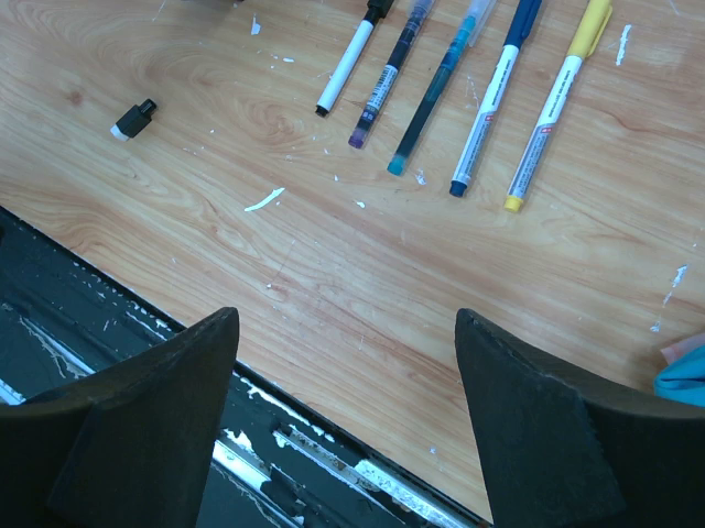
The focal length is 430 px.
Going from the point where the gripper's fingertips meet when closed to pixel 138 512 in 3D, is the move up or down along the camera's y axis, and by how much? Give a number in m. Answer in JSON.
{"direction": "down", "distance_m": 0.028}

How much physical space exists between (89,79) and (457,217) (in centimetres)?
33.2

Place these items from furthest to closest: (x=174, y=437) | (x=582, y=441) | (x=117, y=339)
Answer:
1. (x=117, y=339)
2. (x=174, y=437)
3. (x=582, y=441)

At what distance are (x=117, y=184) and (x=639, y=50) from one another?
14.95 inches

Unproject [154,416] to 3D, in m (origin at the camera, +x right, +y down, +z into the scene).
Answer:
(-0.039, 0.031, 0.086)

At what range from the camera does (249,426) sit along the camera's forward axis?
0.973ft

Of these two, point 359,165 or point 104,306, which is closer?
point 359,165

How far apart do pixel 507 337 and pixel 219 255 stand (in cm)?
24.4

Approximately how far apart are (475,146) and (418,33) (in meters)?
0.09

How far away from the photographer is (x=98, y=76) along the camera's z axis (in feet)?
1.19

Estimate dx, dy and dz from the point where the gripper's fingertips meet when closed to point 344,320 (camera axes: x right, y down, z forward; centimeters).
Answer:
(0.3, 2.0, 13.7)

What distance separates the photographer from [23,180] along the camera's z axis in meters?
0.37

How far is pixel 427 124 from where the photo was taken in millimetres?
284

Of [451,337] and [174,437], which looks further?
[451,337]

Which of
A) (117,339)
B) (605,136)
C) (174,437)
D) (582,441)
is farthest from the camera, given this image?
(117,339)

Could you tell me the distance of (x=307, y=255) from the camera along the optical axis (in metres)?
0.30

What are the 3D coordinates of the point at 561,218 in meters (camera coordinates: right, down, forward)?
(0.128, -0.026, 0.257)

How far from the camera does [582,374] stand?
90 mm

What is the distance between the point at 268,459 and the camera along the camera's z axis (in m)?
0.29

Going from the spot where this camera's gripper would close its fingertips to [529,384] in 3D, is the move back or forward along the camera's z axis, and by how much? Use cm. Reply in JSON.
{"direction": "back", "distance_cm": 6.0}

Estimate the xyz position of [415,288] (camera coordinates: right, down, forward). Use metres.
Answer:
(0.043, 0.018, 0.276)

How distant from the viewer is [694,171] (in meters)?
0.24

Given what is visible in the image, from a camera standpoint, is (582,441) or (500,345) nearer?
(582,441)

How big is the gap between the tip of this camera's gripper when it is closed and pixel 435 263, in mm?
140

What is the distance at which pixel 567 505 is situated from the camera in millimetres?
75

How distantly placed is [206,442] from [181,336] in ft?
0.10

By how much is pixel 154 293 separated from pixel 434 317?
0.690ft
